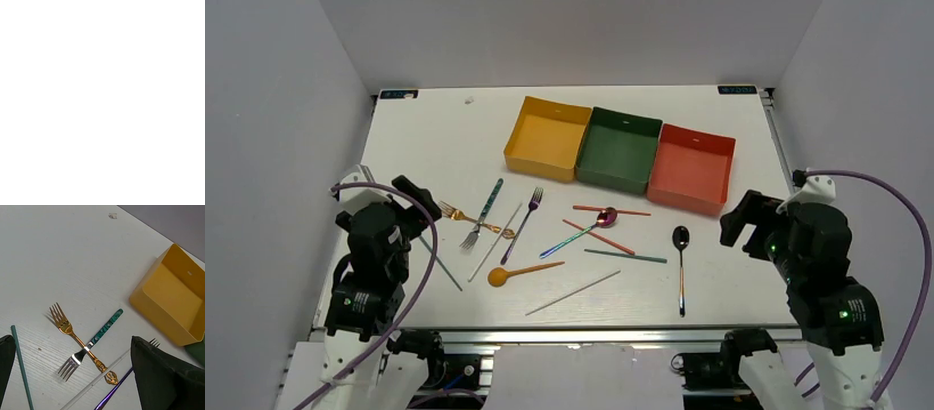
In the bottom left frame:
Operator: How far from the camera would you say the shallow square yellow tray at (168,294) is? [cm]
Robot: 58.4
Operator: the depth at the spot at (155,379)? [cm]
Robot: 10.2
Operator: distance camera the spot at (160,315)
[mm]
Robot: 488
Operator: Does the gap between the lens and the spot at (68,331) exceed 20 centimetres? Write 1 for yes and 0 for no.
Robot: 1
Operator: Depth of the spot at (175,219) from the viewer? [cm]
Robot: 63.3
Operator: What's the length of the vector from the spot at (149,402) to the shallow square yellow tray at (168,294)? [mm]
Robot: 504
